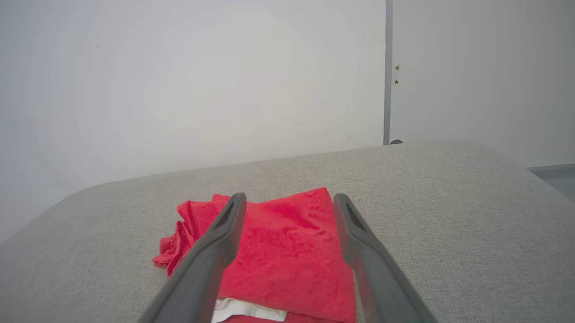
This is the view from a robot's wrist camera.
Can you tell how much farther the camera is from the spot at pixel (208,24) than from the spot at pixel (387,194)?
24.4 cm
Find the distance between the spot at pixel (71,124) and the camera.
73.8 cm
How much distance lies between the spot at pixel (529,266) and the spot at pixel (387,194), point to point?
16.1 cm
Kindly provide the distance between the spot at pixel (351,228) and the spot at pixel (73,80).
95.1 cm
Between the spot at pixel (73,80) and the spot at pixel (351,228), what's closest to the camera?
The spot at pixel (351,228)
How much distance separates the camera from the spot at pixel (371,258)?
7.1 cm
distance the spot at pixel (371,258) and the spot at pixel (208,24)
67.2 cm
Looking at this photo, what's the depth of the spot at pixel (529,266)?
20.2 cm
